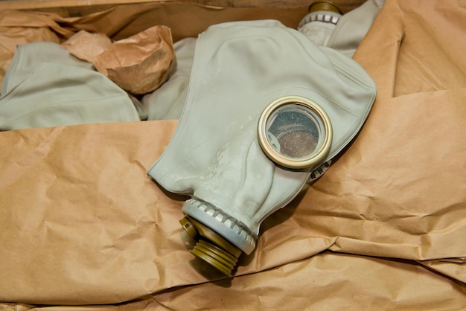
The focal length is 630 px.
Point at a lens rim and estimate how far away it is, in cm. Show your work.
Pixel: (287, 159)
Opposite edges: (263, 109), (324, 156)
Size in the image = √((324 − 263)² + (156 − 109)²) = 77 px
True size ≈ 6.2 cm
Depth = focal length × true size ÷ size in the image = 630 × 6.2 ÷ 77 = 50.7 cm
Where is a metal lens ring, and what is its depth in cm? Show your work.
Pixel: (295, 132)
Opposite edges: (263, 111), (326, 154)
Size in the image = √((326 − 263)² + (154 − 111)²) = 76 px
True size ≈ 6.3 cm
Depth = focal length × true size ÷ size in the image = 630 × 6.3 ÷ 76 = 52.2 cm
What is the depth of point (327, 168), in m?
0.55
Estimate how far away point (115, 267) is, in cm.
55.0
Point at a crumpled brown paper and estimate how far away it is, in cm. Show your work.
Pixel: (128, 56)
Opposite edges: (61, 45), (176, 64)
Size in the image = √((176 − 61)² + (64 − 45)²) = 117 px
True size ≈ 11.9 cm
Depth = focal length × true size ÷ size in the image = 630 × 11.9 ÷ 117 = 64.1 cm
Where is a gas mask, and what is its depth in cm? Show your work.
Pixel: (257, 129)
Opposite edges: (193, 252), (309, 40)
Size in the image = √((309 − 193)² + (252 − 40)²) = 242 px
True size ≈ 20.6 cm
Depth = focal length × true size ÷ size in the image = 630 × 20.6 ÷ 242 = 53.6 cm
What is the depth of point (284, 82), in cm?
53.8
